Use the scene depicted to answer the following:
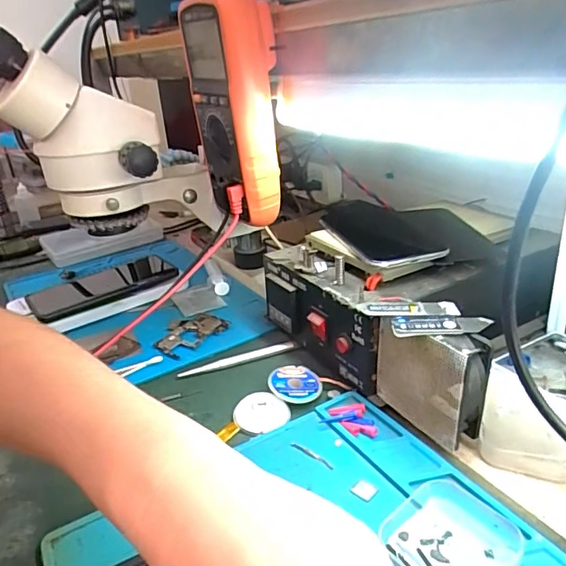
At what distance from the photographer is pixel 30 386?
0.239 m

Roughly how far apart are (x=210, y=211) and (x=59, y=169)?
159 millimetres

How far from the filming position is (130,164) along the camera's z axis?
0.457 meters

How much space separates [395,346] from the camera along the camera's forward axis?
1.192 feet

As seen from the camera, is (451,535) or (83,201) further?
(83,201)

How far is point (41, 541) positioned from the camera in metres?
0.304

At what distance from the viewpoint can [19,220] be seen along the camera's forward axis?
0.910 meters

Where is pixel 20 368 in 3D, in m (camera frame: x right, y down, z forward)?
(-0.131, 0.043, 0.246)

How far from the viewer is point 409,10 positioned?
274 mm

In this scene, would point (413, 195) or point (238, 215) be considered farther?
point (413, 195)

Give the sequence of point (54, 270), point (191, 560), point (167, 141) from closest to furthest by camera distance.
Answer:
point (191, 560) < point (54, 270) < point (167, 141)

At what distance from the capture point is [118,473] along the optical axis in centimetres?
19.9

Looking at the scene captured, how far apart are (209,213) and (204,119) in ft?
0.493

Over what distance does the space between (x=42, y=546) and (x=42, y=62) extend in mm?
393

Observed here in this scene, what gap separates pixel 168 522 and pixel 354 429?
0.213m

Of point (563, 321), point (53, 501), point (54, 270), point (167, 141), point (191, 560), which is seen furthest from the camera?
point (167, 141)

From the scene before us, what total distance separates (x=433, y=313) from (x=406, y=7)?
0.655ft

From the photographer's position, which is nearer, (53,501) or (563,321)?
(53,501)

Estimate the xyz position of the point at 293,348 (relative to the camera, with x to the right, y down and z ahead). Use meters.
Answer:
(0.011, 0.065, 0.486)

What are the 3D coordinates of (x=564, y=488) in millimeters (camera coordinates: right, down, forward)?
(184, 134, 321)

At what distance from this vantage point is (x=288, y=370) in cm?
43.6

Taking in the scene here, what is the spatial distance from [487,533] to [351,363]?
15.8 cm

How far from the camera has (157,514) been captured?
0.619 feet
